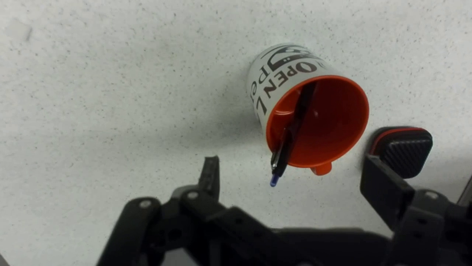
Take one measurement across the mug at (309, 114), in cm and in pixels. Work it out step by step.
Actual span ~ 12.1 cm
Edges: (248, 72), (353, 145)
Span in the image = sqrt((353 - 248)**2 + (145 - 72)**2) = 128 px
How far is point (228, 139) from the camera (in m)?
0.323
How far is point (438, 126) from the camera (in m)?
0.355
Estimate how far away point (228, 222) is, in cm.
9.1
